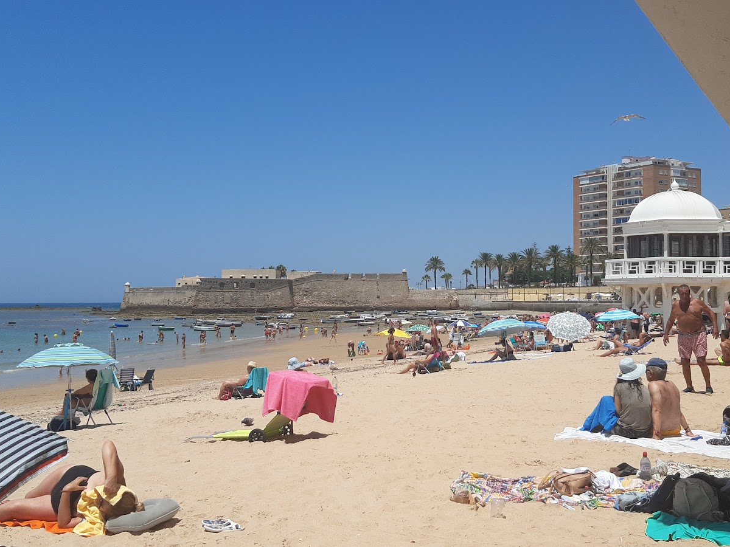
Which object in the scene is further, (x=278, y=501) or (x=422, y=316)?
(x=422, y=316)

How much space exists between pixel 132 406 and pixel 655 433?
11271 millimetres

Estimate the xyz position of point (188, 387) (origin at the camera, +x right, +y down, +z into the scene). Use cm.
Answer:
(-511, 332, 1912)

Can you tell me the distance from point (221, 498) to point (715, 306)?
21.6 metres

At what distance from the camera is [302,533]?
4.72 meters

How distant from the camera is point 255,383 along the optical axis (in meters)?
13.1

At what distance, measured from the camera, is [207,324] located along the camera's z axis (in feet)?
196

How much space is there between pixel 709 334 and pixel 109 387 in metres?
17.7

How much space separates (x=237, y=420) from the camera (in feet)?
31.8

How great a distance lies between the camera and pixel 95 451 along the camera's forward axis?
8169 mm

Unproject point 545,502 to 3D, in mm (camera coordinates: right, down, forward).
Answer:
(1387, 1765, 4945)

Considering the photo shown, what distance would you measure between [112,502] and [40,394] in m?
16.6

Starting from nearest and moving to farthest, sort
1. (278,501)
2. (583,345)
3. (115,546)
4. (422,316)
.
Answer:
(115,546)
(278,501)
(583,345)
(422,316)

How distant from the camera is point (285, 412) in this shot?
7774 millimetres

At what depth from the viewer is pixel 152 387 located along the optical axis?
19.2 metres

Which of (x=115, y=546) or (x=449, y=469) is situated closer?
(x=115, y=546)

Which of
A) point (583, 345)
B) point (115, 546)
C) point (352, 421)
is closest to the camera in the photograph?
point (115, 546)

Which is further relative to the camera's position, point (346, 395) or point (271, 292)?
point (271, 292)

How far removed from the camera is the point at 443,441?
7291 millimetres

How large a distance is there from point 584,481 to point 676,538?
0.99 m

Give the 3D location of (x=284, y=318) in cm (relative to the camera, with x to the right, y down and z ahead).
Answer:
(-831, 463, 6763)

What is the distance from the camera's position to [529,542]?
4249 millimetres

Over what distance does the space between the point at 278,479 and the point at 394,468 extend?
3.64ft
